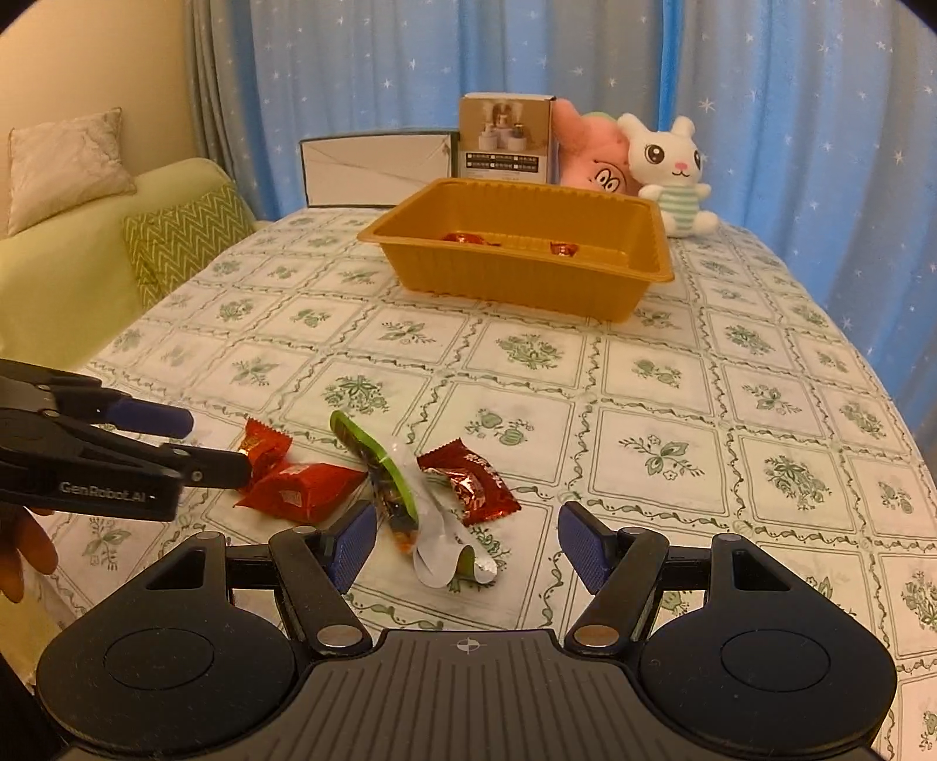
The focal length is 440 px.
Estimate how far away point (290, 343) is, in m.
0.351
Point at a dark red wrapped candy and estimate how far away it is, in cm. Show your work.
Location: (475, 477)
Edges: (440, 446), (497, 518)
Apparent size = √((497 - 440)² + (518 - 446)²) = 92 px
Real size ≈ 4.8 cm
Depth = focal length · real size / apparent size = 440 · 4.8 / 92 = 23.0 cm
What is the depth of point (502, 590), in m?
0.188
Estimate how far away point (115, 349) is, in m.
0.358
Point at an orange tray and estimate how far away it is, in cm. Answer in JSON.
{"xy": [527, 281], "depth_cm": 35.6}
